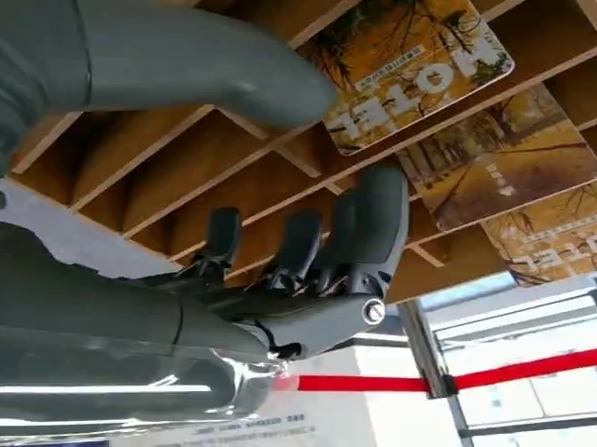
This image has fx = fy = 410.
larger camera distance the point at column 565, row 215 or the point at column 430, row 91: the point at column 565, row 215
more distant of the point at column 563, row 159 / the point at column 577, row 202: the point at column 577, row 202
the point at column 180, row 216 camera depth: 209 mm
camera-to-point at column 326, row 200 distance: 191 mm
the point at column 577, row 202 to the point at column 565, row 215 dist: 8 mm
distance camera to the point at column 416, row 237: 191 mm
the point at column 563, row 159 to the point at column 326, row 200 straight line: 98 mm
